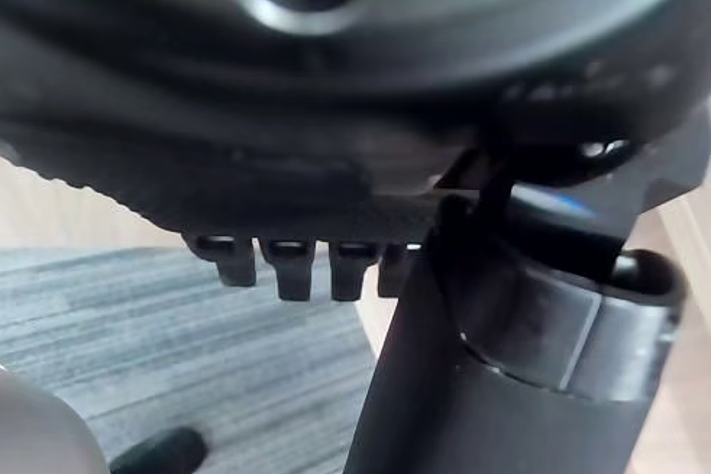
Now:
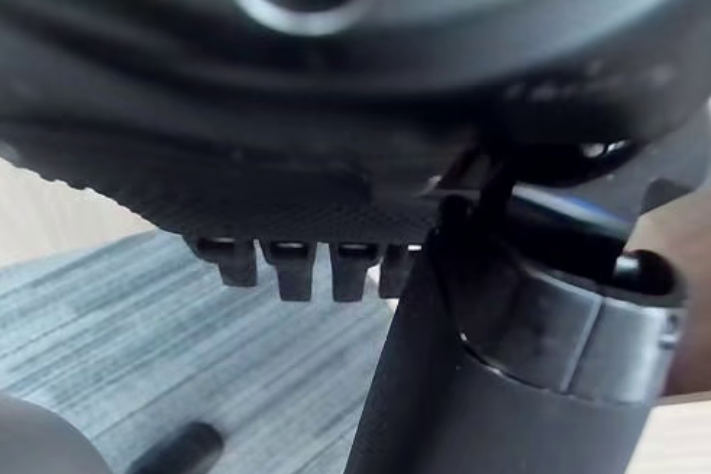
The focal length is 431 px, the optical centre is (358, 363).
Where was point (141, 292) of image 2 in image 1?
[138, 300]
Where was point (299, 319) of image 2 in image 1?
[285, 362]
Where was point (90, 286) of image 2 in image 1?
[91, 283]
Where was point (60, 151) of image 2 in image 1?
on the gripper
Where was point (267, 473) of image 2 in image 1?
out of view
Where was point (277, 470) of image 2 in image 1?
out of view
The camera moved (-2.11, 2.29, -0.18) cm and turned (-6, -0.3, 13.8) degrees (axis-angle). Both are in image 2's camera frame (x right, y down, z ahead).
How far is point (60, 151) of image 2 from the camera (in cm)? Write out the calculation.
Same point in image 1: it moves with the camera, so can't triangulate
Depth ≈ 5.1 cm
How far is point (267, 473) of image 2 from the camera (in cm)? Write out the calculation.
Same point in image 1: out of view, so can't triangulate
Depth ≈ 58.4 cm
